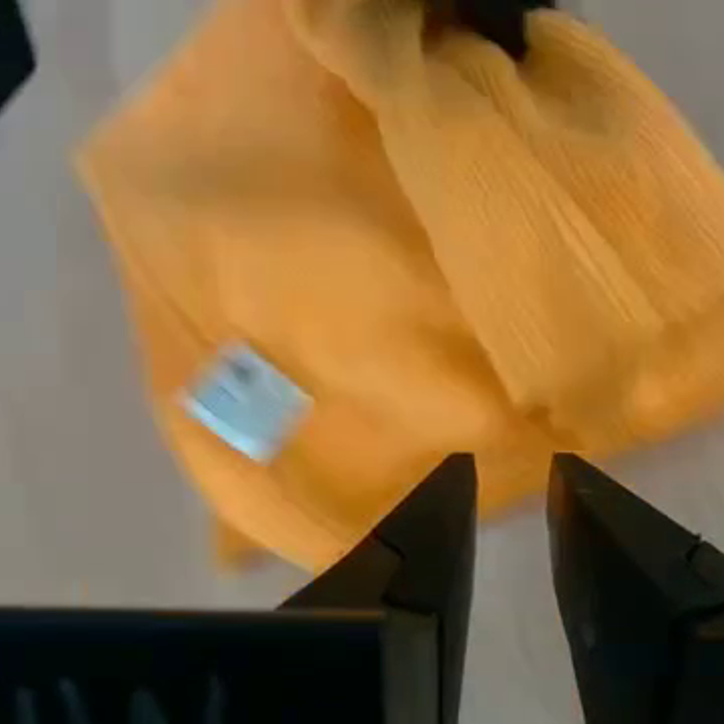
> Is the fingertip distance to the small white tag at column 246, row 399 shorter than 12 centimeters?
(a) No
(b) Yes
b
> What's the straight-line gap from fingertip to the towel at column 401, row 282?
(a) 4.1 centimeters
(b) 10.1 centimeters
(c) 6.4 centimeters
c
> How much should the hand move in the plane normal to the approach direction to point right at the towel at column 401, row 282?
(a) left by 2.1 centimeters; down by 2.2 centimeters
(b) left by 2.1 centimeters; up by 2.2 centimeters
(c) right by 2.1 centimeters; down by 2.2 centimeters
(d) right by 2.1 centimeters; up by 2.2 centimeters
b
